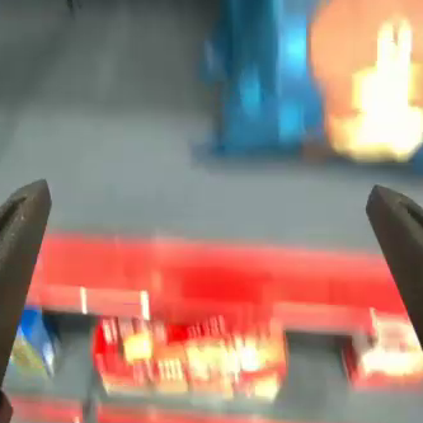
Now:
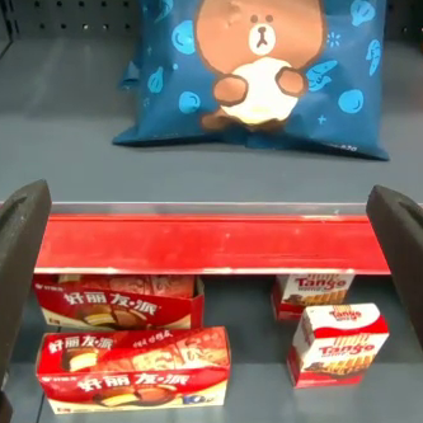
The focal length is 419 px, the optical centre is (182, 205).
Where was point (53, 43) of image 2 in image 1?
[115, 13]
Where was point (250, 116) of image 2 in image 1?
[365, 135]
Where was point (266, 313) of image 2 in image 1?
hidden
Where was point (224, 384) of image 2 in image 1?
[279, 379]
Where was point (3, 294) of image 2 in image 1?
on the gripper
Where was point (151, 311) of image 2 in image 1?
hidden
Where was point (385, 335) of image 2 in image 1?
out of view
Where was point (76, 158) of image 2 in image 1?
[151, 167]
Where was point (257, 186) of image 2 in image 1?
[363, 216]
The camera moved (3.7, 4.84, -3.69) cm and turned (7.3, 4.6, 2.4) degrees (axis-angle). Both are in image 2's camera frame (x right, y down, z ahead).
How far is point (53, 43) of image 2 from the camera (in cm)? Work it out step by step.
In image 1: (115, 13)
Lens distortion: small
With the camera's turn undone = (115, 13) rotated by (-7.3, -4.6, -2.4) degrees = (77, 75)
Shift in y = 75 - 43 = 32 px
Pixels from centre = 75 - 205 = -130 px
Depth = (focal length * move down - pixels from centre * move ahead) / shift = (419 * 4.84 - (-130) * (-3.69)) / 32 = (2027.96 - 479.7) / 32 = 1548.26 / 32 = 48.4 cm
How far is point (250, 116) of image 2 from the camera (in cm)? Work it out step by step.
In image 1: (365, 135)
Lens distortion: small
With the camera's turn undone = (365, 135) rotated by (-7.3, -4.6, -2.4) degrees = (322, 184)
Shift in x = 322 - 250 = 72 px
Pixels from centre = 322 - 182 = 140 px
Depth = (focal length * move right - pixels from centre * move ahead) / shift = (419 * 3.7 - 140 * (-3.69)) / 72 = (1550.3 - (-516.6)) / 72 = 2066.9 / 72 = 28.7 cm
